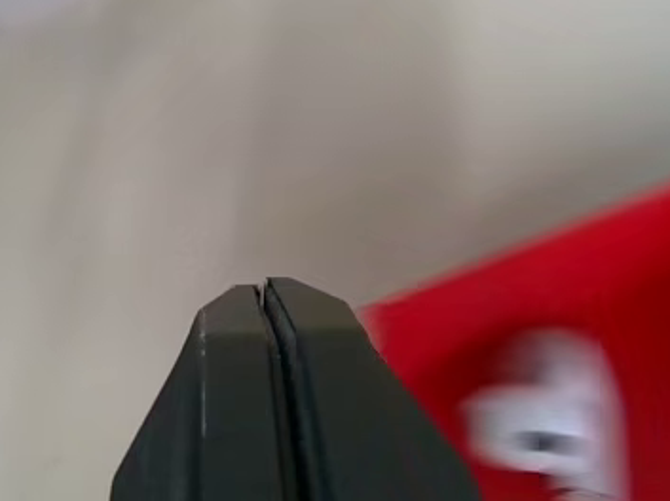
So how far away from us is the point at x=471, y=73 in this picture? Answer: 21.4 centimetres.
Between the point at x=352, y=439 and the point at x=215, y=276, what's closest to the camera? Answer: The point at x=352, y=439.
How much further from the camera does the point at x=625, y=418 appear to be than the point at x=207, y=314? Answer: 7.4 centimetres.
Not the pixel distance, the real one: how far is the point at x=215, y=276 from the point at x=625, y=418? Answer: 9.6 centimetres.
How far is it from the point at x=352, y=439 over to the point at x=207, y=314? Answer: 2.6 centimetres.
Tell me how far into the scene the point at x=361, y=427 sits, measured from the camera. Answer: 6.5 centimetres.
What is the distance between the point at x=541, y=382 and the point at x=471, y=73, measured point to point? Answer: 9.7 centimetres.
